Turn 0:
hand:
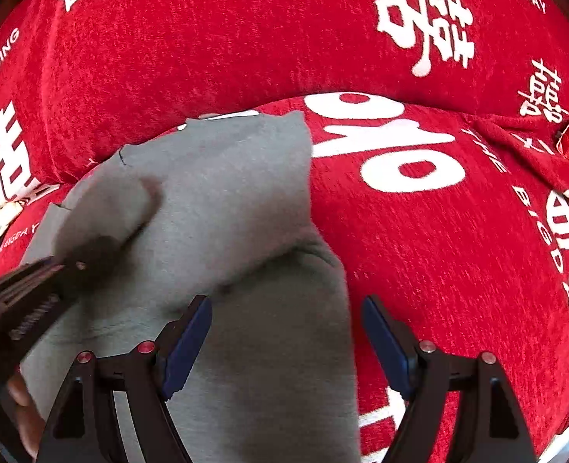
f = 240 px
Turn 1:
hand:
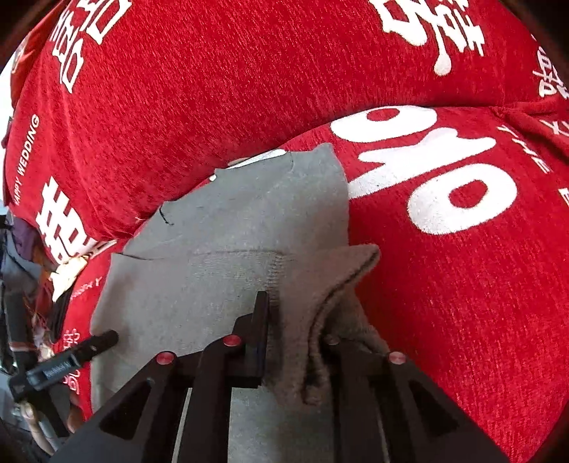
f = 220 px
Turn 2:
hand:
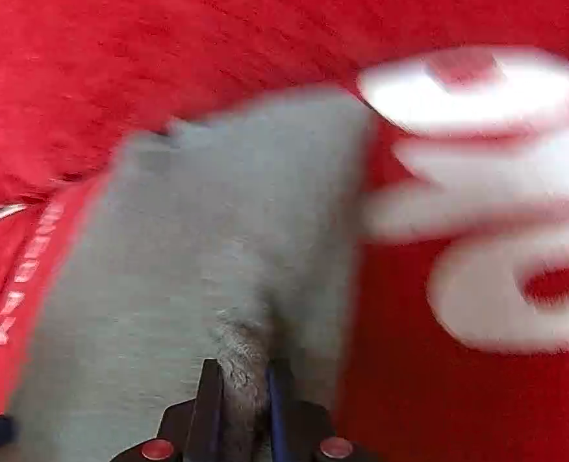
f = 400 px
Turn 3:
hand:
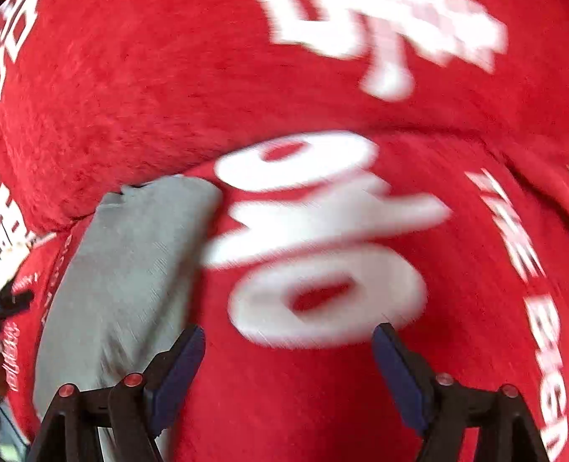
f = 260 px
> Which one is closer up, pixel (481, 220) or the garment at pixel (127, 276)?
Should be pixel (481, 220).
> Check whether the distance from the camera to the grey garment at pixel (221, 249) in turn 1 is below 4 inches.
Nope.
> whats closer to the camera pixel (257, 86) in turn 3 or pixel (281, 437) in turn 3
Pixel (281, 437) in turn 3 is nearer.
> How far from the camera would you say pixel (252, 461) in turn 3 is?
Close to 3.8 inches.
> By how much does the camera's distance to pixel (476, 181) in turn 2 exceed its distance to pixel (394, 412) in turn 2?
Looks like 1.7 inches.
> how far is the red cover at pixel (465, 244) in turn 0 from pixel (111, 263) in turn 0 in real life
Best guess: 11.4 inches.
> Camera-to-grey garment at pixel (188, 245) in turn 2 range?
Depth: 8.0 inches.
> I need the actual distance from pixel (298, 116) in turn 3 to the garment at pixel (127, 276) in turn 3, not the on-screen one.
Close to 8.2 inches.
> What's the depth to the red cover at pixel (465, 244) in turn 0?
Depth: 5.8 inches.
